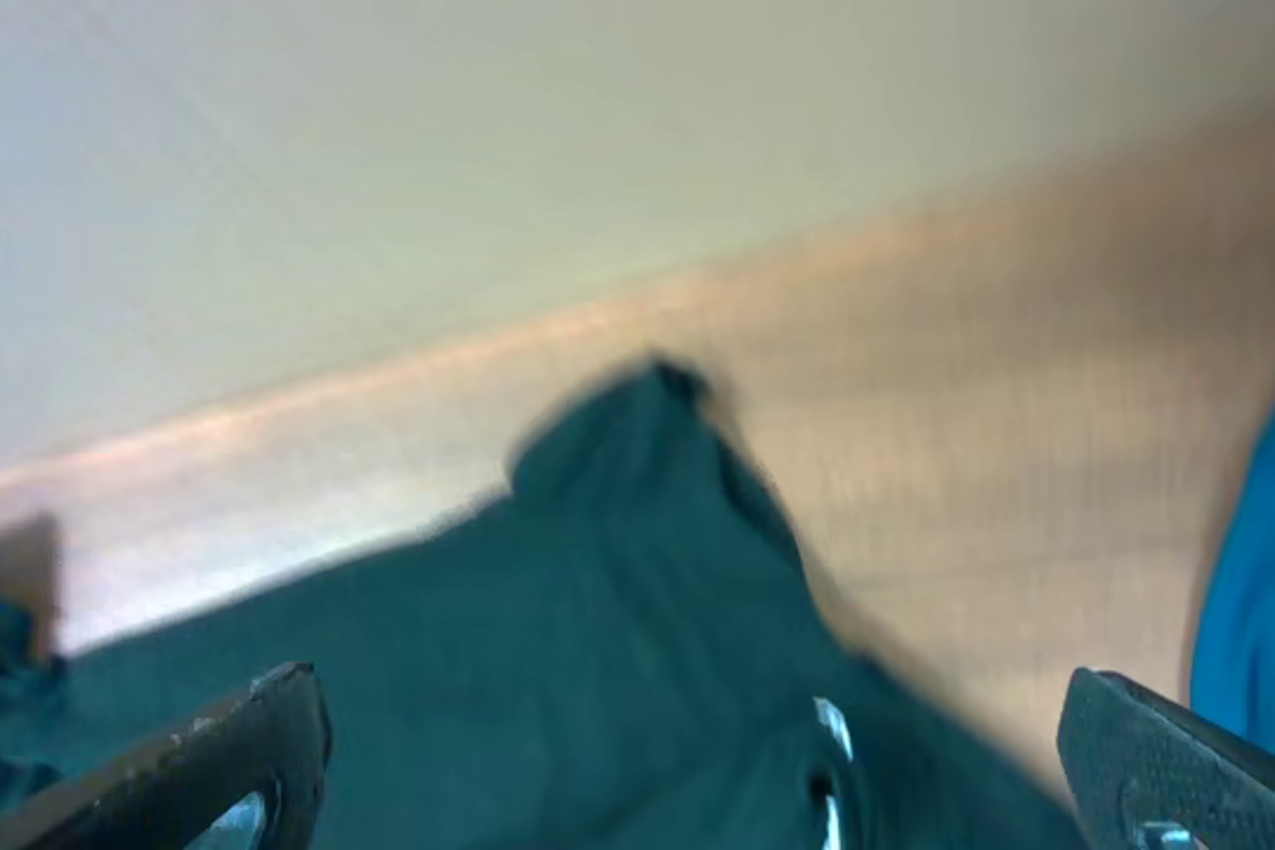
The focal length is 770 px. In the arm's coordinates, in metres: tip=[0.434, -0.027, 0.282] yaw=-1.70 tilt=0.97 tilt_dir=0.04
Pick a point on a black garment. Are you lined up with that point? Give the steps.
Black garment: pixel (600, 692)
Going straight down, the gripper lands at: (855, 818)
Error right in the image ≈ -0.128 m
Error up in the image ≈ 0.060 m
Image right, in the arm's axes = (cos(yaw), sin(yaw)) = (cos(-1.70), sin(-1.70)) = (-0.129, -0.992)
Image up, in the arm's axes = (-sin(yaw), cos(yaw)) = (0.992, -0.129)
Move = error right * image right + error up * image up = -0.128 * (-0.129, -0.992) + 0.060 * (0.992, -0.129) = (0.076, 0.119) m
New position = tip + move = (0.434, -0.027) + (0.076, 0.119) = (0.510, 0.092) m
Distance to move = sqrt(0.076^2 + 0.119^2) = 0.141 m
Lined up (within 0.02 m)? 0.141 >= 0.02, so no
